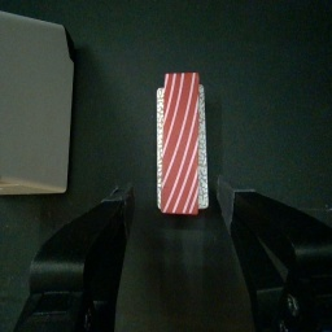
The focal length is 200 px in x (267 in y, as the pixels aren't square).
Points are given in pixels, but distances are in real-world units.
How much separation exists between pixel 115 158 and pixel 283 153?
12.9cm

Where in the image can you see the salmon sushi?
(180,140)

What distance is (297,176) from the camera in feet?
0.475

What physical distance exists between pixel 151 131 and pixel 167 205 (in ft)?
0.186

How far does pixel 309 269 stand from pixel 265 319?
39 millimetres

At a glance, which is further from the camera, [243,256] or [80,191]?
[80,191]

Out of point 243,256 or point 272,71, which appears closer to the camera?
point 243,256

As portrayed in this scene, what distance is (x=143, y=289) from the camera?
0.150m

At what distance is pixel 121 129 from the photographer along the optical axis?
170mm

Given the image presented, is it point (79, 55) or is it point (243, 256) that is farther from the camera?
point (79, 55)

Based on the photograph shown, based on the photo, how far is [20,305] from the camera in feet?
0.531

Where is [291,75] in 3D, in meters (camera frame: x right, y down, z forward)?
(0.096, -0.051, 0.155)

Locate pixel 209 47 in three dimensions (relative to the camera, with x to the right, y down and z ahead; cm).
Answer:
(3.5, -7.3, 16.9)

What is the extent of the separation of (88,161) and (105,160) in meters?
0.015

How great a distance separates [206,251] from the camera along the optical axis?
147mm

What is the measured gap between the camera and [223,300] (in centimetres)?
14.1

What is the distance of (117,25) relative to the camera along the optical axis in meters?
0.185

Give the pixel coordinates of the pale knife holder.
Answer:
[34,117]

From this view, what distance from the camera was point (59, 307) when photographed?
0.067 m
